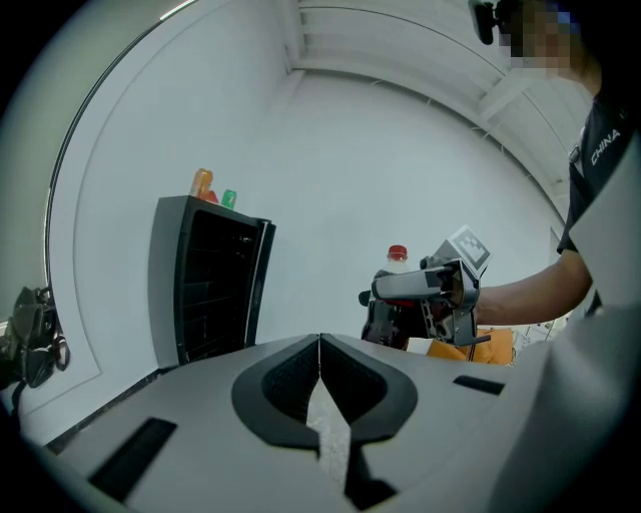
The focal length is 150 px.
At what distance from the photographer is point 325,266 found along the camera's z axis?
39.13 inches

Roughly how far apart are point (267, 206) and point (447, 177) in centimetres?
138.2

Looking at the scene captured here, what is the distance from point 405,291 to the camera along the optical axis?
15.6 cm

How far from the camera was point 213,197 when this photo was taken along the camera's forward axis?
530mm

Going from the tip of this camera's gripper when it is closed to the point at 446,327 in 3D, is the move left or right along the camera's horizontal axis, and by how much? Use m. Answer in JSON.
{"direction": "right", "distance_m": 0.163}

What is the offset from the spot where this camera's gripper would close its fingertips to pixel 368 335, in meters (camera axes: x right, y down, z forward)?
(0.059, 0.059, 0.086)

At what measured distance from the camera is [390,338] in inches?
7.27

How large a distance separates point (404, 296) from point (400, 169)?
112.1 cm

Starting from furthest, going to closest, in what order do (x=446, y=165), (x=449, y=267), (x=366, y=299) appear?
(x=446, y=165) > (x=366, y=299) > (x=449, y=267)

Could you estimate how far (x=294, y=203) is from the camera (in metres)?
0.992

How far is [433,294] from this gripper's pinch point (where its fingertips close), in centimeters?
13.0

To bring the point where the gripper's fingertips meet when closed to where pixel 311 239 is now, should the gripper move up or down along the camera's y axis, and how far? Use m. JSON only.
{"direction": "up", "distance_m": 0.163}

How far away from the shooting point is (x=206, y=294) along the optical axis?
73.6cm

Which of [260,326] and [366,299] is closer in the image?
[366,299]

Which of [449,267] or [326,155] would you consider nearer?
[449,267]

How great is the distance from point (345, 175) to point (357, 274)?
26.50 inches

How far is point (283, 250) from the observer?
1014 millimetres

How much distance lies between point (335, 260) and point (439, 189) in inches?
37.18

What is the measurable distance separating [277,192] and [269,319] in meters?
0.922

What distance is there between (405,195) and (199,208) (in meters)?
1.135

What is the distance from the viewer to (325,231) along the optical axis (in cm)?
98.3

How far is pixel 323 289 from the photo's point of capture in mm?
1002

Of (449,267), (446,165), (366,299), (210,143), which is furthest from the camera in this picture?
(446,165)

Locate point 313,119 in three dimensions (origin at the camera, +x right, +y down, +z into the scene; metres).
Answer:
(-0.057, -1.085, 0.954)

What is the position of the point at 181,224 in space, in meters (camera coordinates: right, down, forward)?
(-0.407, -0.093, 0.345)

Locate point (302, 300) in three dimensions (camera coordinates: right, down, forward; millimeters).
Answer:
(-126, 302, 1018)

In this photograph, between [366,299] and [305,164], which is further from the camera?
[305,164]
